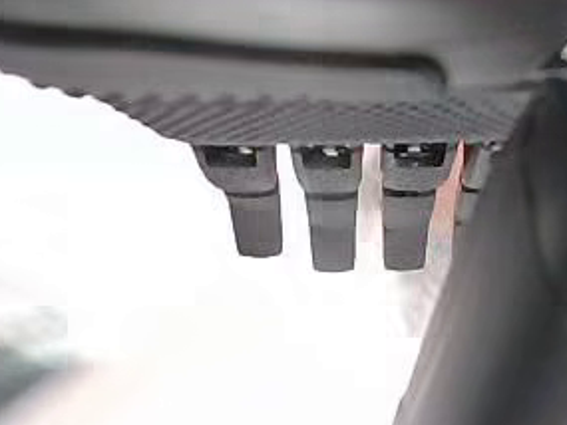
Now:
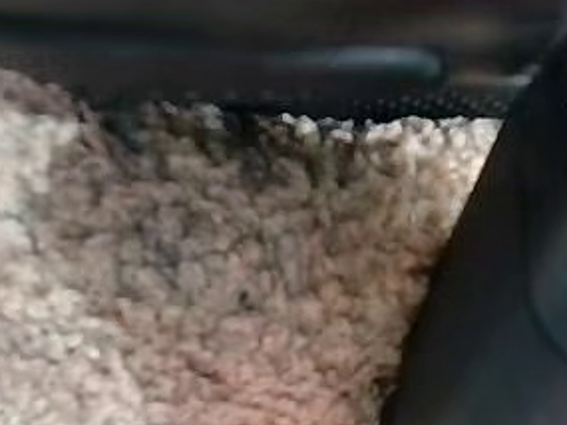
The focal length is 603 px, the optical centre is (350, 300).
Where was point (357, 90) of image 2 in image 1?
on the gripper
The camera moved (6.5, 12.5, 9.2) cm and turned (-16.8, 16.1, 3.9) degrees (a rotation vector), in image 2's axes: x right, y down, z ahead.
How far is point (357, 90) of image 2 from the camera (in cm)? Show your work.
Match in image 1: it moves with the camera, so can't triangulate
Depth ≈ 6.3 cm
